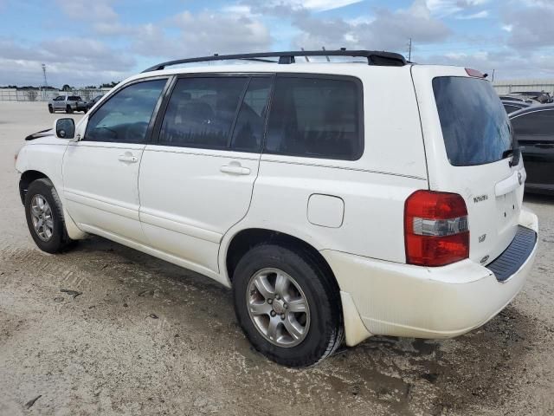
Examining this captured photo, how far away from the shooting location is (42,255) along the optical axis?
191 inches

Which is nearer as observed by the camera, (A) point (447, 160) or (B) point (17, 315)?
(A) point (447, 160)

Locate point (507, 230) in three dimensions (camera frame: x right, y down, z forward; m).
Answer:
(1.41, 0.14, 2.88)

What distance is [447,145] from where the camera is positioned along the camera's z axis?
7.79 feet

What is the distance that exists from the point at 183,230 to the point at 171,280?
41.9 inches

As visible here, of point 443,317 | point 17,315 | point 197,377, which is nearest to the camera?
point 443,317

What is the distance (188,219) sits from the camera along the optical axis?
3.26 m

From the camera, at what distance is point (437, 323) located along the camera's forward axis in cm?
235

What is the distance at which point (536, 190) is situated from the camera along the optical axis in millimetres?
7129

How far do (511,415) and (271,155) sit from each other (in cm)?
192

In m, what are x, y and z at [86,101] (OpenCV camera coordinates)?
(-15.45, -8.62, 38.34)

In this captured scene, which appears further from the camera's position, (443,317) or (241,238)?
(241,238)

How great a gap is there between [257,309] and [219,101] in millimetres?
1418

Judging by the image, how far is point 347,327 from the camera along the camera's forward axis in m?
2.60

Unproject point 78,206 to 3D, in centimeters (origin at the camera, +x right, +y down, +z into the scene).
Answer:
(-179, -1, 425)

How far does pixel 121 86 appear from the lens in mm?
3996

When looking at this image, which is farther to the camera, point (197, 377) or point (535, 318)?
point (535, 318)

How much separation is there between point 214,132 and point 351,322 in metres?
1.54

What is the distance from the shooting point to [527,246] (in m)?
3.04

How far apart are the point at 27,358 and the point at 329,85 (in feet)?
8.23

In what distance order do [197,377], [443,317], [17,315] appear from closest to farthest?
[443,317], [197,377], [17,315]

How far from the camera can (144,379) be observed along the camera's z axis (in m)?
2.78

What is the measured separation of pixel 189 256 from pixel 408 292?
1.68m
